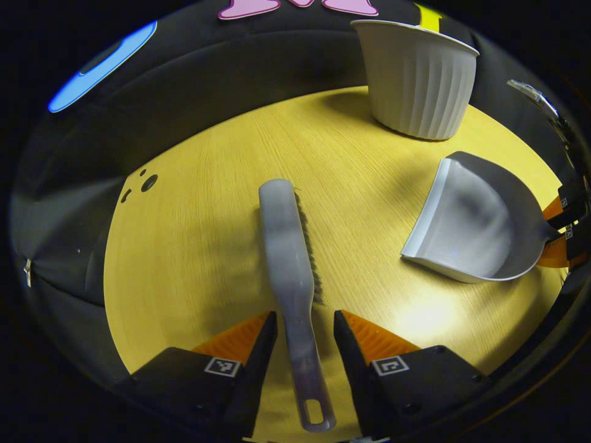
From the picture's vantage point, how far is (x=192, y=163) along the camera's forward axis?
12.19 inches

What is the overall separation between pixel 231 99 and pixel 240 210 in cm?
30.5

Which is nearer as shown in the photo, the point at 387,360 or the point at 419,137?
the point at 387,360

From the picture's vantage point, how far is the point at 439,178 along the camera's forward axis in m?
0.193

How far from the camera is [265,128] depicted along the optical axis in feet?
1.039

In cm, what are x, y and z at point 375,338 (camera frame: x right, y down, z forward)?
(4.3, 7.3, 8.4)

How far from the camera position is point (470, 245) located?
0.471 ft

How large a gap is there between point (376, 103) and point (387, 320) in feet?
1.075

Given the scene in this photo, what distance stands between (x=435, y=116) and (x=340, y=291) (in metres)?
0.290

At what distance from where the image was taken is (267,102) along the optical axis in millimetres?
371

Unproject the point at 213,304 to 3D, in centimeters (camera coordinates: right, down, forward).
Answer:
(-8.3, 9.4, 17.0)

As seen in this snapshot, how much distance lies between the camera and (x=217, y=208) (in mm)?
235

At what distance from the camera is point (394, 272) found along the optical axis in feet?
0.500

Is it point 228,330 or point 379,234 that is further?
point 379,234

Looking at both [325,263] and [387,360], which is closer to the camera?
[387,360]

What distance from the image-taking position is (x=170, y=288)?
0.621ft

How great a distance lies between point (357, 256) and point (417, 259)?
0.056 meters

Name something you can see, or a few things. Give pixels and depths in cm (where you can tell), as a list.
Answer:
- small grey broom [289,245]
- dustpan [470,222]: 15.6 cm
- white ribbed garbage bin [418,79]
- yellow wooden desktop [205,245]: 20.9 cm
